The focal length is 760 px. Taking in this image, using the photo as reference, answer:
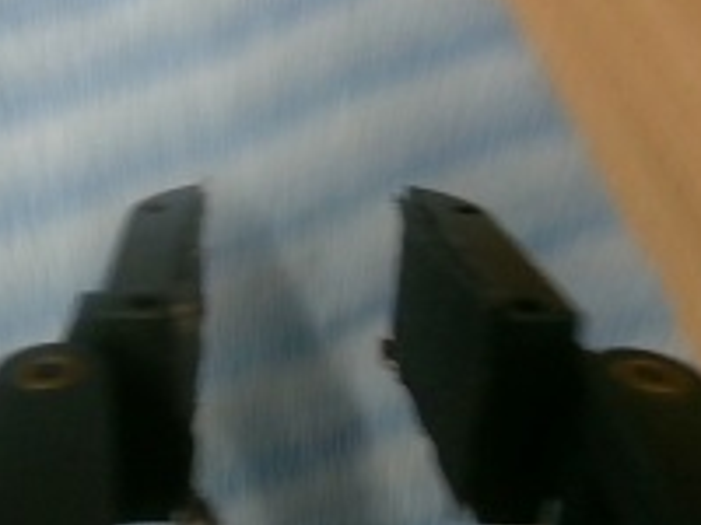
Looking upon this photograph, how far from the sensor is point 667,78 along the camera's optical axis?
0.17 m

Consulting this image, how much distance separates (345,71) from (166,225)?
0.260 feet

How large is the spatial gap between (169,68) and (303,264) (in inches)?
1.94

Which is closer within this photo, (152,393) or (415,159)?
(152,393)

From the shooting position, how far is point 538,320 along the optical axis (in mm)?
77

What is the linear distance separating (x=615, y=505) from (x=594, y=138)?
0.370ft

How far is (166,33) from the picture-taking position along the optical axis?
15.4 cm

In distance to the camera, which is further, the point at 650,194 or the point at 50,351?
the point at 650,194

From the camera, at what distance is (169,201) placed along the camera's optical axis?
10.2 centimetres

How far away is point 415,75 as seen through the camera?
16.2cm

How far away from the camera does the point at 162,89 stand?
15.2cm

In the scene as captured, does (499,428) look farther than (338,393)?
No

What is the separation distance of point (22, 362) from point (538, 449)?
0.05m

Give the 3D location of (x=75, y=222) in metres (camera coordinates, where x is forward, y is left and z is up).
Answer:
(0.143, 0.054, 0.008)

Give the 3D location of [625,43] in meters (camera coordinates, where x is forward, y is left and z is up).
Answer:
(0.172, -0.058, 0.047)

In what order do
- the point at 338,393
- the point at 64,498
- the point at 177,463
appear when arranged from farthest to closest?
the point at 338,393
the point at 177,463
the point at 64,498

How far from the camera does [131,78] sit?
15.1 centimetres

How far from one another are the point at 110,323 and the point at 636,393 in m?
0.05

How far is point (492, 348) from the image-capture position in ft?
0.25

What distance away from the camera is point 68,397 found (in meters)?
0.07

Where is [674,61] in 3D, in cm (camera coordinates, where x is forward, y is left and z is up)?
(17.3, -6.8, 4.3)

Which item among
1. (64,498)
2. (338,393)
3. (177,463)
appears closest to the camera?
(64,498)

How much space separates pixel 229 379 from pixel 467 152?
0.220 ft
